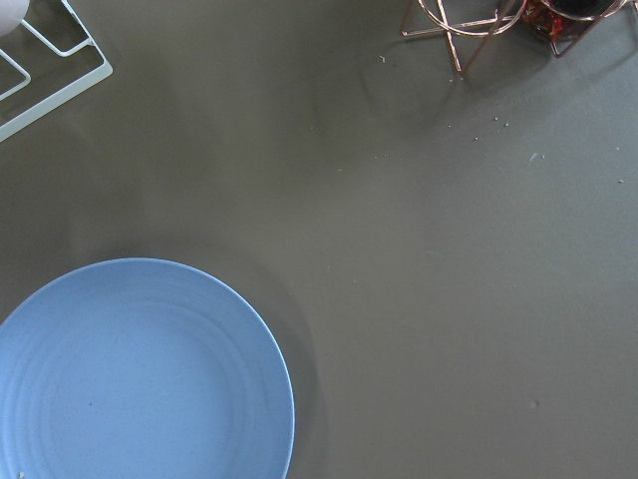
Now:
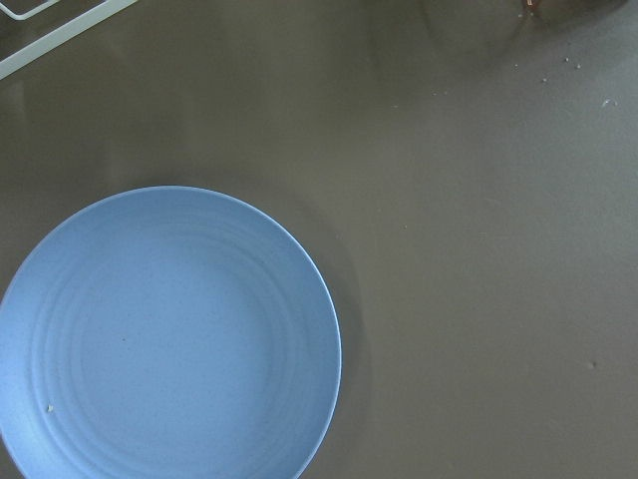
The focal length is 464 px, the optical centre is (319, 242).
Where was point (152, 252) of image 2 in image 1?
[115, 319]
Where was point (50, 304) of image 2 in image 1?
[19, 374]
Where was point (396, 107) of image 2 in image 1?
[340, 170]
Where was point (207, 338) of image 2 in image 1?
[170, 399]
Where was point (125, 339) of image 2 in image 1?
[91, 404]
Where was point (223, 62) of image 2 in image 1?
[178, 136]
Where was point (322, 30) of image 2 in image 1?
[269, 102]
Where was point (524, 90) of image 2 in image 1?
[458, 149]
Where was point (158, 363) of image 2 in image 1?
[123, 425]
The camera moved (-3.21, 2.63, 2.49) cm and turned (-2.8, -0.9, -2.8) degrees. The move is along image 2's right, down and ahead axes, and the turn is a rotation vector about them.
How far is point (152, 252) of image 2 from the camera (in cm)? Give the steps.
In image 1: (115, 319)
Lens distortion: small
Corrected for the turn = (115, 319) rotated by (2.8, 0.9, 2.8) degrees = (122, 286)
Shift in y = 286 - 252 = 34 px
Pixels from centre = 286 - 242 = 44 px
Depth = (focal length * move down - pixels from centre * move ahead) / shift = (464 * 2.63 - 44 * 2.49) / 34 = (1220.32 - 109.56) / 34 = 1110.76 / 34 = 32.7 cm
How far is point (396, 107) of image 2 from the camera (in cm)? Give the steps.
In image 1: (340, 170)
Lens distortion: small
Corrected for the turn = (340, 170) rotated by (2.8, 0.9, 2.8) degrees = (352, 148)
Shift in x = 352 - 396 = -44 px
Pixels from centre = 352 - 319 = 33 px
Depth = (focal length * move right - pixels from centre * move ahead) / shift = (464 * (-3.21) - 33 * 2.49) / (-44) = (-1489.44 - 82.17) / (-44) = -1571.61 / (-44) = 35.7 cm
